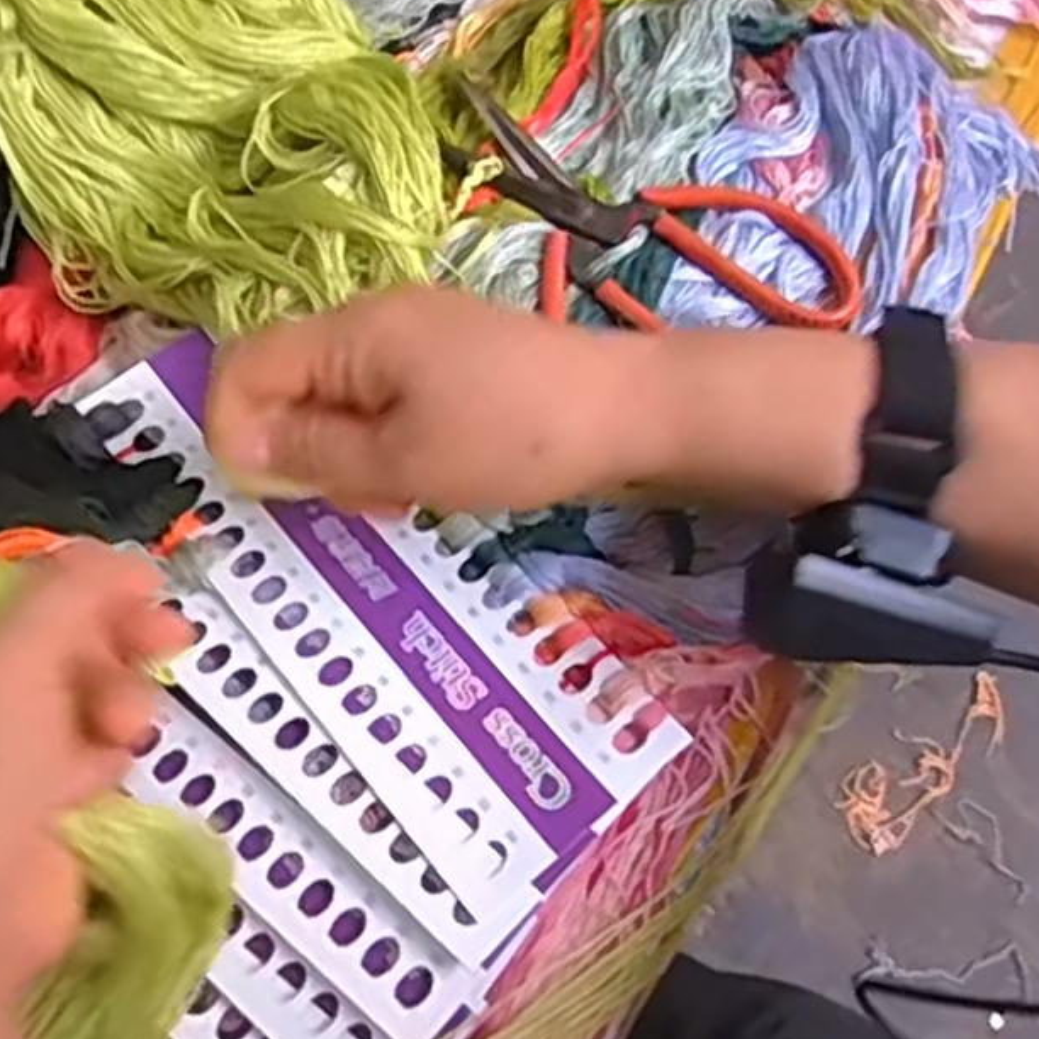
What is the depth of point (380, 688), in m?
0.39
